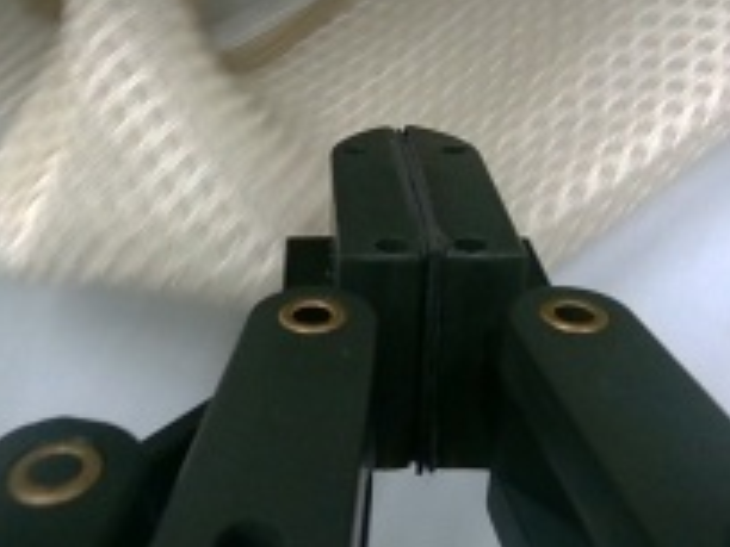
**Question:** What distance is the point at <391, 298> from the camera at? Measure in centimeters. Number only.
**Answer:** 8.2

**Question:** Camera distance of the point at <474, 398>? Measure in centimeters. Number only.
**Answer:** 8.4

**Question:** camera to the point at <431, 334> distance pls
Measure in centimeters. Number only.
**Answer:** 8.2

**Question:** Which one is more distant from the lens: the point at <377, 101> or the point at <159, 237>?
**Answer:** point at <377, 101>

